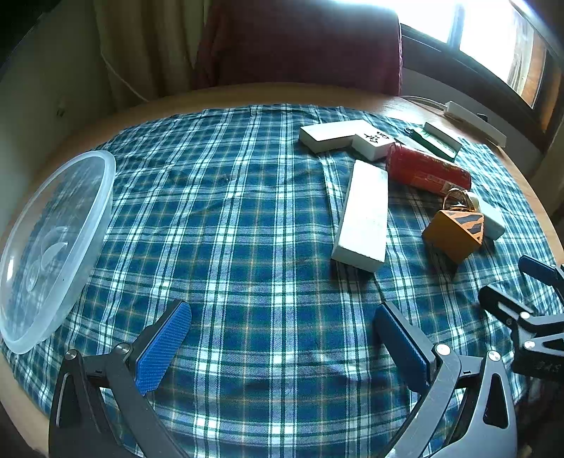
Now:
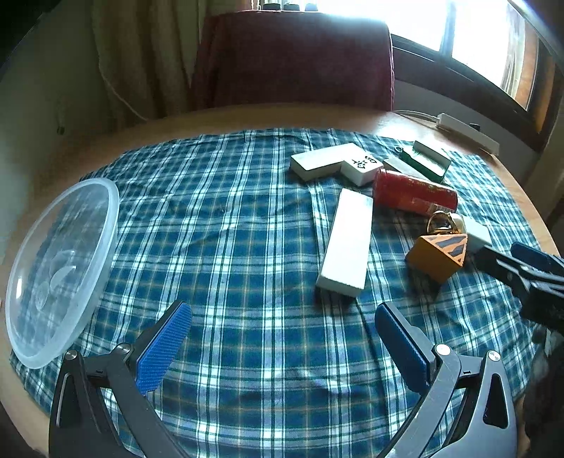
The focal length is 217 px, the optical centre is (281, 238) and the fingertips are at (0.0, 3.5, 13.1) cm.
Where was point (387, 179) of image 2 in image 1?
[401, 153]
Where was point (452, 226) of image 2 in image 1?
[468, 204]
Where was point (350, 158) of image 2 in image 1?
[362, 132]
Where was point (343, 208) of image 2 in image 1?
[358, 178]
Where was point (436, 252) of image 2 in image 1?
[456, 227]
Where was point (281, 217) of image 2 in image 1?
[291, 187]
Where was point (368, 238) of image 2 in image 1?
[384, 211]
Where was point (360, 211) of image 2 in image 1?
[375, 183]
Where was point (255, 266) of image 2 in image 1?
[262, 237]
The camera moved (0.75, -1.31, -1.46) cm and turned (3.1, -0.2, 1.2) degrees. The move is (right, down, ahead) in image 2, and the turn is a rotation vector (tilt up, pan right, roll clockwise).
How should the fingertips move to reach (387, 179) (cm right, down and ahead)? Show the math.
Same point in image 1: (401, 153)
Lens distortion: too large to triangulate
Estimated depth ~ 16.7 cm
Right of the camera ~ 9.2 cm
Down from the camera ~ -5.2 cm
Offset = (right, down, depth) - fingertips = (9.2, -5.2, 16.7) - (0.0, 3.5, 13.1) = (9.2, -8.7, 3.6) cm
Between the fingers? no
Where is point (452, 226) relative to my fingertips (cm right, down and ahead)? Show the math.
Same point in image 1: (468, 204)
Lens distortion: too large to triangulate
Estimated depth ~ 13.7 cm
Right of the camera ~ 14.1 cm
Down from the camera ~ -1.0 cm
Offset = (right, down, depth) - fingertips = (14.1, -1.0, 13.7) - (0.0, 3.5, 13.1) = (14.1, -4.5, 0.6) cm
Between the fingers? no
